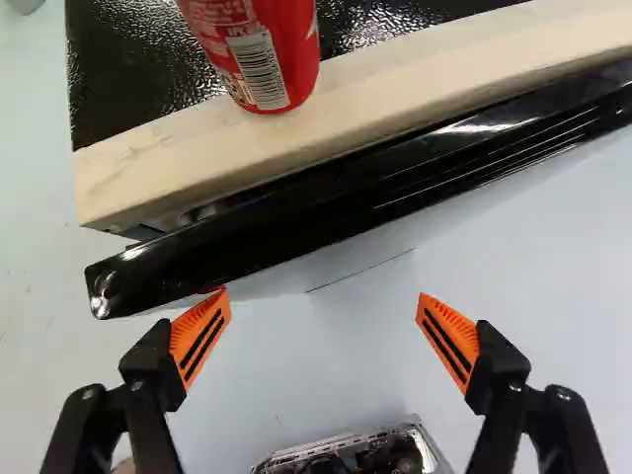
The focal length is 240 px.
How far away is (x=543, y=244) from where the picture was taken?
91.1 cm

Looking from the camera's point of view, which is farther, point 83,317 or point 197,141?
point 83,317

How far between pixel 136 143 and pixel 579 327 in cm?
131.7

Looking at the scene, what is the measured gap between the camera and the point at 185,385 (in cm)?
12.2

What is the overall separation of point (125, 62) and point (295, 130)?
139 millimetres

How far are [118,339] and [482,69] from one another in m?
1.25

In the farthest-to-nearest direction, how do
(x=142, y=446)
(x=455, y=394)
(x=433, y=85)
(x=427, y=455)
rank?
(x=455, y=394) > (x=427, y=455) > (x=433, y=85) > (x=142, y=446)

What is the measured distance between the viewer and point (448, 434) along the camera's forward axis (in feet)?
2.60

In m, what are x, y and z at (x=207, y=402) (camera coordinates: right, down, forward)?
(-0.418, 0.552, 0.834)

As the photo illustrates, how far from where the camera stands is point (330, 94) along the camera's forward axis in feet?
0.47

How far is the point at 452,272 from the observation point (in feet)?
2.98

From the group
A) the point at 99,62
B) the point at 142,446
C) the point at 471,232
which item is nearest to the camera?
the point at 142,446

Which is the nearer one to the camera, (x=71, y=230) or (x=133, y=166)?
(x=133, y=166)

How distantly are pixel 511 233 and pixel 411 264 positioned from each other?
415mm

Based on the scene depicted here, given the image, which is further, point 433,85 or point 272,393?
point 272,393

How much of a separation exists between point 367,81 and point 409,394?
95.8 cm

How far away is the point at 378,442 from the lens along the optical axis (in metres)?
0.73

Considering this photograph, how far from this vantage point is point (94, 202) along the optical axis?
13.9 cm

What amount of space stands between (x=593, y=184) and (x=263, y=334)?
1.46 meters

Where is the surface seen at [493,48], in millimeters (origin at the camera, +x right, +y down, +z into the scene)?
(103, -122, 141)

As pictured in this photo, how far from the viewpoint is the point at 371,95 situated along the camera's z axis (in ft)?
0.46

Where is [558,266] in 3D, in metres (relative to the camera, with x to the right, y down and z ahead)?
(0.894, 0.073, 0.893)

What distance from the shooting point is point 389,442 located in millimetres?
723
